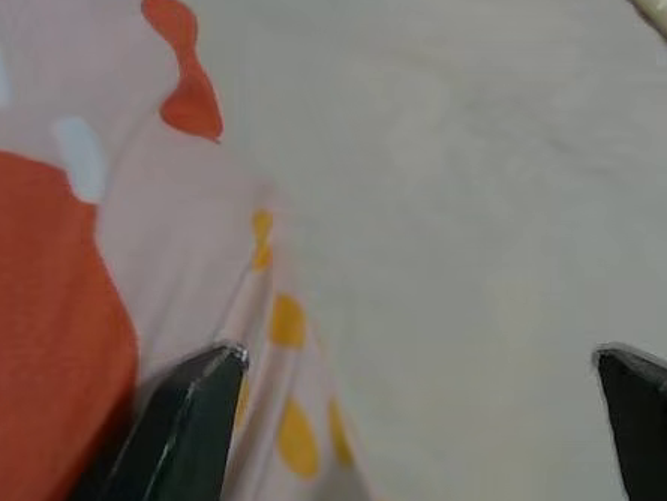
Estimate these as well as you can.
Question: From where the camera sits, does the spot at (550, 270) lie nearer than the spot at (12, 191)? (yes/no)
Answer: no

Question: Find the distance between the spot at (646, 44) and the camera.
Answer: about 0.907 m

Question: How far from the camera would you say the spot at (39, 362) is?
Answer: about 0.084 m

Question: From the camera, how far is the spot at (222, 386)?
Answer: about 0.095 m

Question: What's the length of the vector from the spot at (660, 450) to the spot at (550, 270)?
Answer: about 0.358 m

Question: Guess how far the spot at (660, 450) is from the lens.
Answer: about 0.085 m

